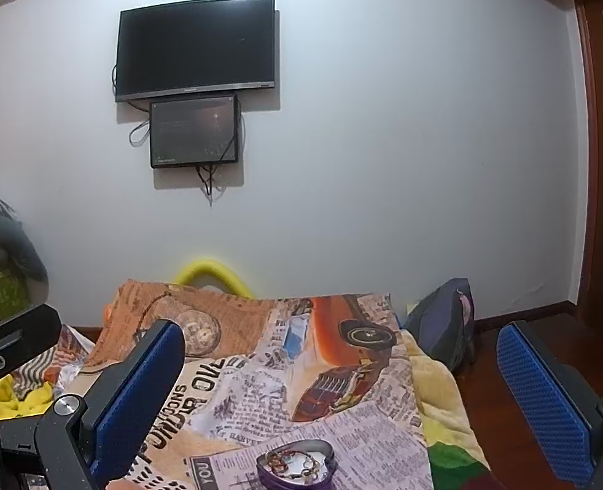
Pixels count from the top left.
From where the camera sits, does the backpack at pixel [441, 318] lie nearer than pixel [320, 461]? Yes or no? no
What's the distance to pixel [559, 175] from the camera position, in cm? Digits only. 175.0
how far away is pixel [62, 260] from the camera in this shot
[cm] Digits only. 165.2
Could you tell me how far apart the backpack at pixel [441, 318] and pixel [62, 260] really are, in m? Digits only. 1.848
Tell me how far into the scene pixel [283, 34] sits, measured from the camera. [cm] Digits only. 151.7
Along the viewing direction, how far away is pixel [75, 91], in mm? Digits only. 1493
